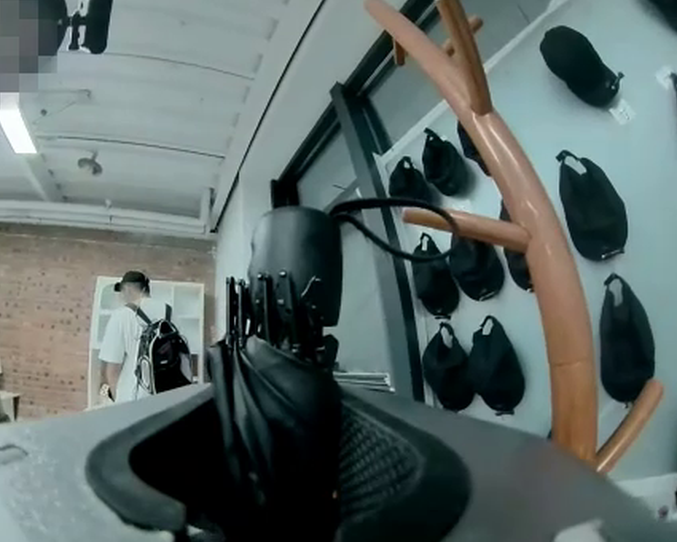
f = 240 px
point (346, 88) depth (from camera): 115.9 cm
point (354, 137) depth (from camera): 102.8 cm
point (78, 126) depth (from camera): 94.9 cm
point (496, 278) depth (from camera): 65.2 cm
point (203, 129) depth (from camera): 146.6 cm
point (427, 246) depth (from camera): 81.0 cm
